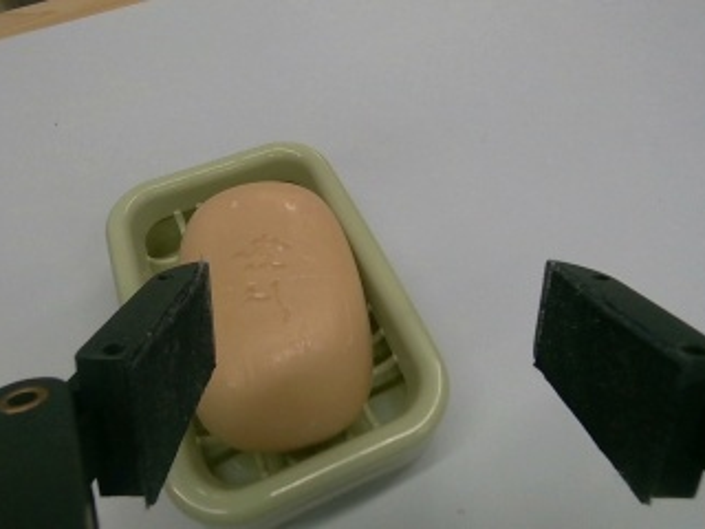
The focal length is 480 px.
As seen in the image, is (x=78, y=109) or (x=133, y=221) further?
(x=78, y=109)

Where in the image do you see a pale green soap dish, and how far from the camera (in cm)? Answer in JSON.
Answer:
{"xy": [415, 340], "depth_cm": 14.4}

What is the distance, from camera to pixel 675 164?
228 mm

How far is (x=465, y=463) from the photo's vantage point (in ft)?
0.513

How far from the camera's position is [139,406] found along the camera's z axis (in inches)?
2.57

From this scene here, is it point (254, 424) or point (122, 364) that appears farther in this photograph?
point (254, 424)

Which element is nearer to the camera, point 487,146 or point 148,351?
point 148,351

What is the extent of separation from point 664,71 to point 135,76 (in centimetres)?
28.5

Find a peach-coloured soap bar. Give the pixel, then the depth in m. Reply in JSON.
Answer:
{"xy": [283, 316], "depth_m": 0.130}

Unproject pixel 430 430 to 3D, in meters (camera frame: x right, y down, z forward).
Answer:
(0.021, 0.046, 0.133)

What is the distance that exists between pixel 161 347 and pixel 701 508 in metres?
0.158

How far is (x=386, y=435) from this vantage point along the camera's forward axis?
13.0cm

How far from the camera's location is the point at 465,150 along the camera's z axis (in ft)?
0.753

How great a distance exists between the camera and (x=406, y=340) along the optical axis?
0.146m

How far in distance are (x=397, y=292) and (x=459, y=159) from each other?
0.328 feet

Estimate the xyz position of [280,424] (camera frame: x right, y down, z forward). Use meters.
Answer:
(-0.019, 0.043, 0.128)

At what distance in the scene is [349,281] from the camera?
5.63 inches

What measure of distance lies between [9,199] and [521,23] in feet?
0.945

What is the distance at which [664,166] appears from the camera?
228 millimetres
